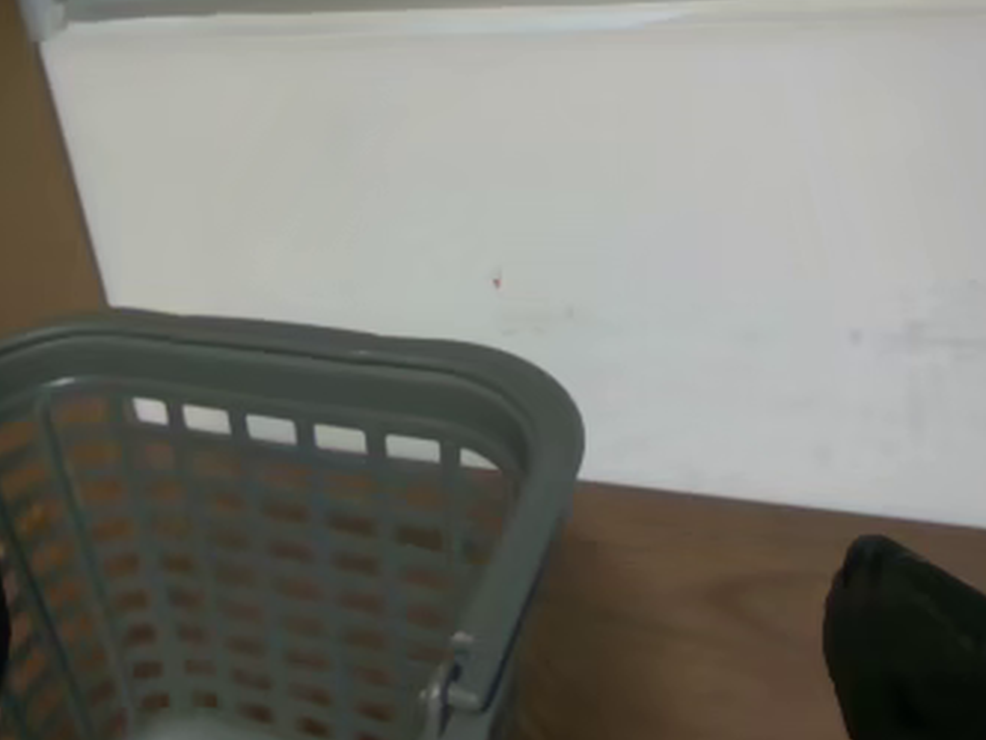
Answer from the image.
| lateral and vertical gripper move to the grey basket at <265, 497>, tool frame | 7 centimetres left and 23 centimetres down |
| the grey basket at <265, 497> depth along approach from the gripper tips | 28 centimetres |
